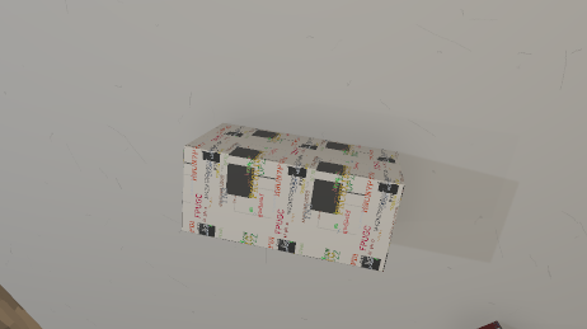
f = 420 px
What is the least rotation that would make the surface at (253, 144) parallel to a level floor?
90°
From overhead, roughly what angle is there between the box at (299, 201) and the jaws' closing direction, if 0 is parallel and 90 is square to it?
8°
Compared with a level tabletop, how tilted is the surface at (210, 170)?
0°
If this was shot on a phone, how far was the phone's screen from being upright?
71°
